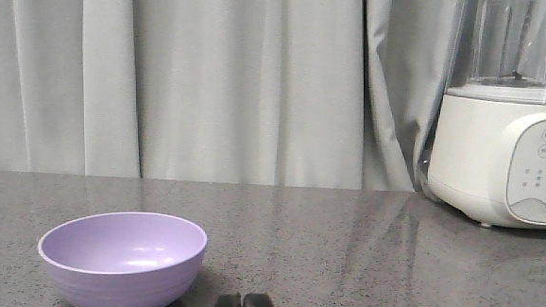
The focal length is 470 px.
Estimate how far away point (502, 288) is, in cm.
46.7
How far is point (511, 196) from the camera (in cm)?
58.1
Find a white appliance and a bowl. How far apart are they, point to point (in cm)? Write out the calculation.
White appliance: pixel (487, 158), depth ~ 59.6 cm
Bowl: pixel (116, 264), depth ~ 43.6 cm
Gap across the image ~ 44.2 cm
Depth gap = 59.6 - 43.6 = 16.0 cm
Distance = sqrt(gap across the image**2 + depth gap**2) = sqrt(44.2**2 + 16.0**2) = 47.0 cm
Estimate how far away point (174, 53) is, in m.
0.77
